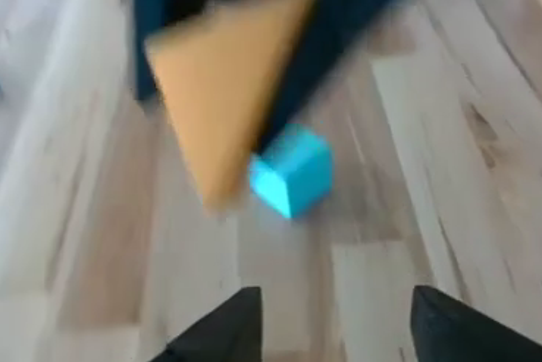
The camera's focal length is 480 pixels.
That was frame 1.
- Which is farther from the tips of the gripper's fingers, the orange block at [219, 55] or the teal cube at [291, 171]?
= teal cube
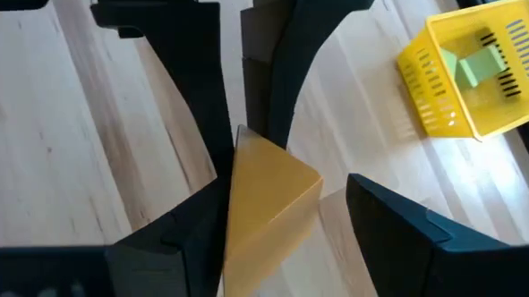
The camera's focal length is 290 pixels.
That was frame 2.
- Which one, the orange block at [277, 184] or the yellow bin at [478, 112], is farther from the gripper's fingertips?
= yellow bin
